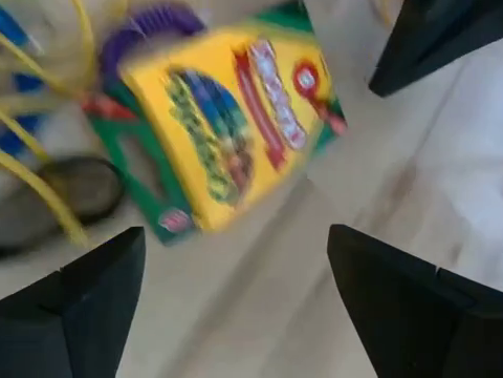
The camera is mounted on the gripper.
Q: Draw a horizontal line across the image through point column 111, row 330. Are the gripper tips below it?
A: No.
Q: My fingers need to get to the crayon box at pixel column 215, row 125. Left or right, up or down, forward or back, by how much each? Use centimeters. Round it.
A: Estimate: 1 cm to the left, 3 cm up and 5 cm forward.
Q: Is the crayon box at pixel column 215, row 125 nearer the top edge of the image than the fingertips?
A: Yes.
